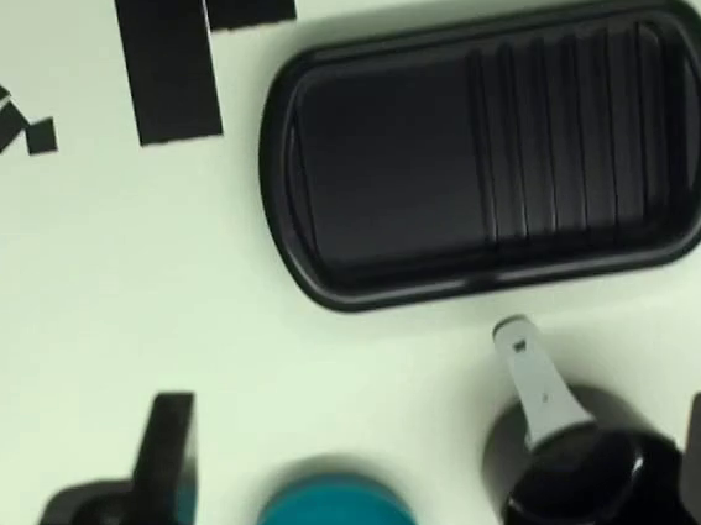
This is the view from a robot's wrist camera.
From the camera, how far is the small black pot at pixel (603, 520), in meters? 0.587 meters
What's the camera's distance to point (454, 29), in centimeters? 51.3 centimeters
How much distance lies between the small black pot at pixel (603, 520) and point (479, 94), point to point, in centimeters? 28.1 centimeters
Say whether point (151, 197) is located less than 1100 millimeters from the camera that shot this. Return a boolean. true
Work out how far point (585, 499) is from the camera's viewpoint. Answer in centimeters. 58.9 centimeters
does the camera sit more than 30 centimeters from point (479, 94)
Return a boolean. true
